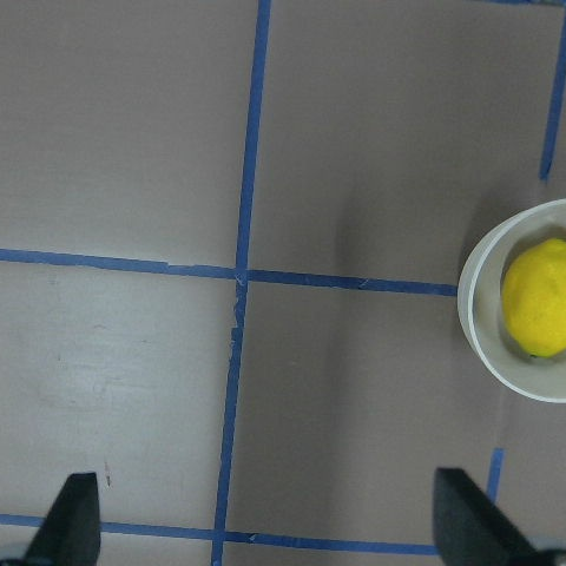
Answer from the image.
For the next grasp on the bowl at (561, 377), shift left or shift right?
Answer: right
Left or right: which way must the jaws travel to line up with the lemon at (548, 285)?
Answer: right
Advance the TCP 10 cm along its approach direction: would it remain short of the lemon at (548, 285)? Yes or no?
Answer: Yes.
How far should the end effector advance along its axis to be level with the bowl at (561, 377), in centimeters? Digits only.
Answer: 26.4
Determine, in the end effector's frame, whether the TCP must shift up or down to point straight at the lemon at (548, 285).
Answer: up
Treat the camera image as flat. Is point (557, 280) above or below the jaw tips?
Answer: Above.
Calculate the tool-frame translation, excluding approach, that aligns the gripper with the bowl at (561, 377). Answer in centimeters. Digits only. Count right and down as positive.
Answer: 25.2, 4.5
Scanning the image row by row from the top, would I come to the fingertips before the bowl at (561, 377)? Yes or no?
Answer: No.
